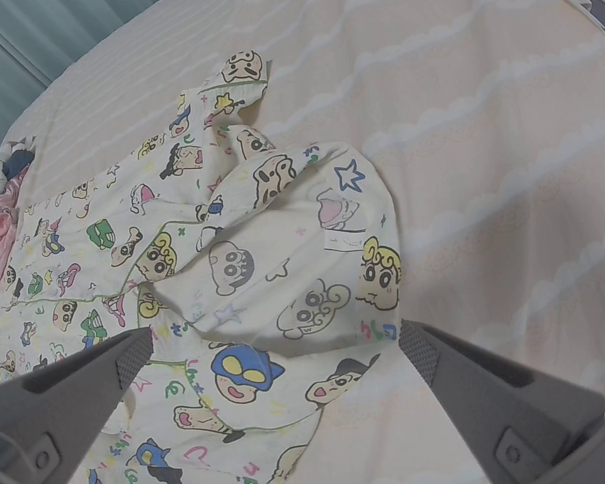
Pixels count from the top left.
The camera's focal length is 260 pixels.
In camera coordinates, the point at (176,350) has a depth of 19 centimeters.
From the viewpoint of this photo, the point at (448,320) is 16 centimeters away.
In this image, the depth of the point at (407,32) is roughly 19 centimeters.
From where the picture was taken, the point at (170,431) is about 17 centimeters away.
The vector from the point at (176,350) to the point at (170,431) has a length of 7 centimeters.
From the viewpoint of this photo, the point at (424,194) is 18 centimeters away.
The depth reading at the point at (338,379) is 16 centimeters.
